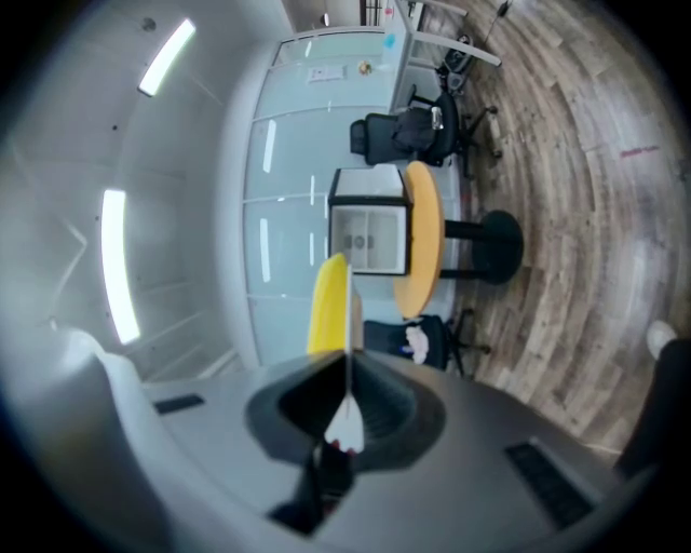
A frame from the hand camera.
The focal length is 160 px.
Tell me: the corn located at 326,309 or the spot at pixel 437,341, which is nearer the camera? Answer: the corn located at 326,309
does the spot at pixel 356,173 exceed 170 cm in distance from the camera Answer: no
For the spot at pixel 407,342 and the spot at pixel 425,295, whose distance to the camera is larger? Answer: the spot at pixel 407,342
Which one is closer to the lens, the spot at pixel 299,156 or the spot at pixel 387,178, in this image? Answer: the spot at pixel 387,178
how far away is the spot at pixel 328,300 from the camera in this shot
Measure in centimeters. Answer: approximately 14.0 cm
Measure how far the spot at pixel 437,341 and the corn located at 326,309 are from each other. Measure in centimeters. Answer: approximately 126.1 cm
